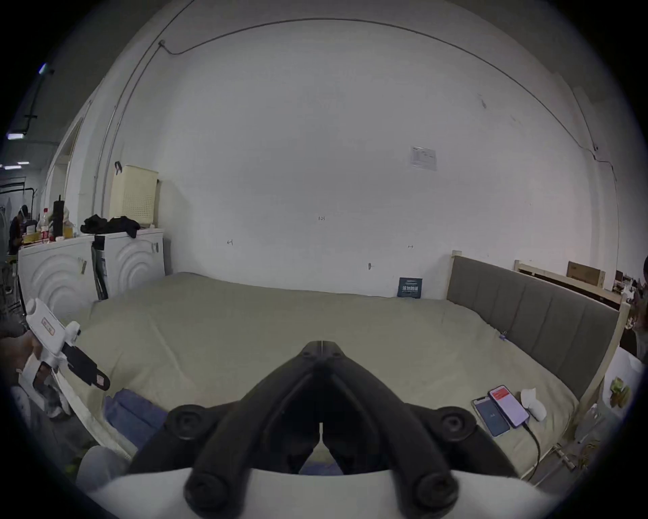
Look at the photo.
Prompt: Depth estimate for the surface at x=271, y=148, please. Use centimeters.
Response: 113.3 cm.

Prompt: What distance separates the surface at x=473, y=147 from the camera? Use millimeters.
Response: 1037 mm.

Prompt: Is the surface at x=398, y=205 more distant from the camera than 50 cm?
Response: Yep.

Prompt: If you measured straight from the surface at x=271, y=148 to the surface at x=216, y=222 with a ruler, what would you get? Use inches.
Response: 25.6 in.

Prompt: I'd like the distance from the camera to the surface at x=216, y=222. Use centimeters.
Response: 122.6 cm.

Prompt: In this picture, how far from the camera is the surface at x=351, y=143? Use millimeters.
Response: 1106 mm.

